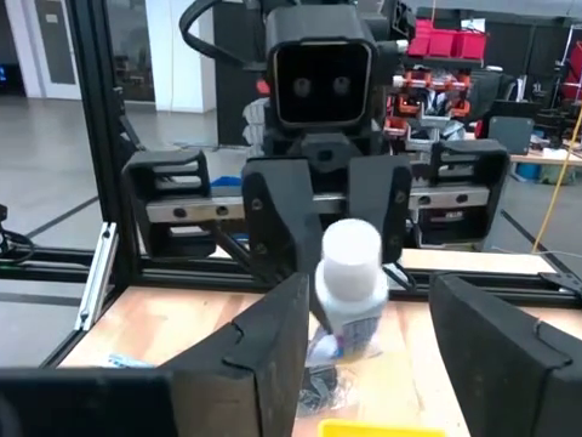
Prompt: Could you work out how far sideways the hand has to go to line up with the bottle near (351, 279)? (in centimetres)
Response: It's 0.5 cm to the left.

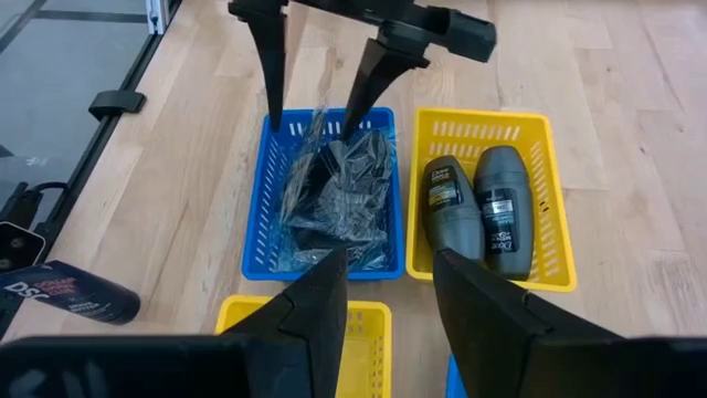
Prompt: Could you work out how far sideways the hand has to go to line up with the dark bottle near (502, 187)? (in centimetres)
Response: It's 10.7 cm to the right.

